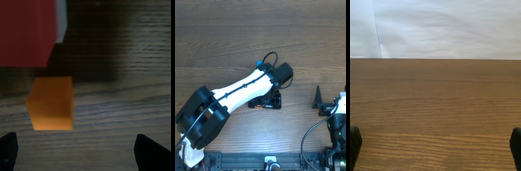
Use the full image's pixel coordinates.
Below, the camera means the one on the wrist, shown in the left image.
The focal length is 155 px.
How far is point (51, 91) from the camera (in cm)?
9.5
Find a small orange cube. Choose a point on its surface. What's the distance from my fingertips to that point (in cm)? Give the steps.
Where the fingertips would meet: pixel (74, 142), depth: about 9.6 cm
Small orange cube: pixel (51, 103), depth: about 8.9 cm
Ahead = object depth - fingertip depth = 8.9 - 9.6 = -0.7 cm
Right of the fingertips: about -1.3 cm
Down from the fingertips: about -2.5 cm
Straight-line distance = sqrt(ahead^2 + right^2 + down^2) = sqrt((-0.7)^2 + (-1.3)^2 + (-2.5)^2) = 2.9 cm
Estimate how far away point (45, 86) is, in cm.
10.0
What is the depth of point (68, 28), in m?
0.09
